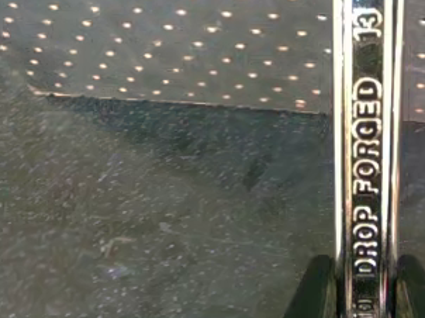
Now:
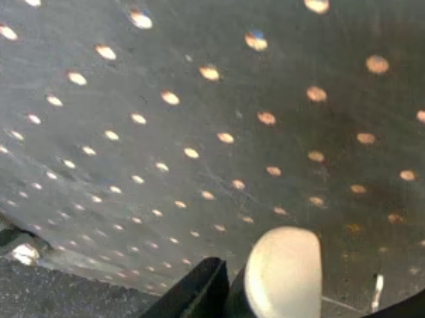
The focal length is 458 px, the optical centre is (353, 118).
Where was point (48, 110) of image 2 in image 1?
out of view
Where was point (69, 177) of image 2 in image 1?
out of view
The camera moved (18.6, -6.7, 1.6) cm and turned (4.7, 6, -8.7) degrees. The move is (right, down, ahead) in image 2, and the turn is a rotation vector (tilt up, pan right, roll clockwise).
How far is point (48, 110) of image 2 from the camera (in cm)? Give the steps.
Same point in image 1: out of view, so can't triangulate
Depth by eye ≈ 13.7 cm
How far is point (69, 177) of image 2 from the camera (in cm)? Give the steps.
Same point in image 1: out of view, so can't triangulate
Depth by eye ≈ 17.3 cm
